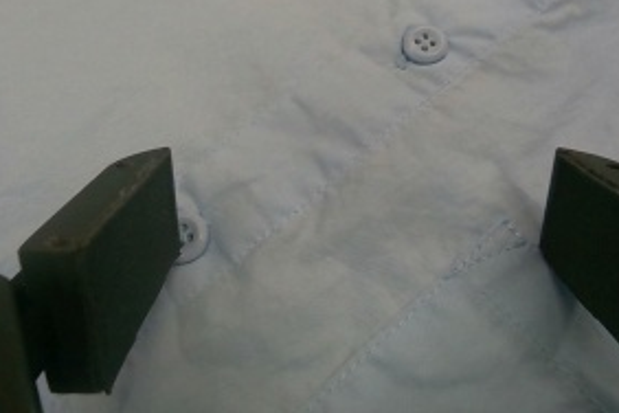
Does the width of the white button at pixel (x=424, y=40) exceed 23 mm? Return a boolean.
False
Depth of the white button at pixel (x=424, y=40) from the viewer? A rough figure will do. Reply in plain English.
That's 120 mm.
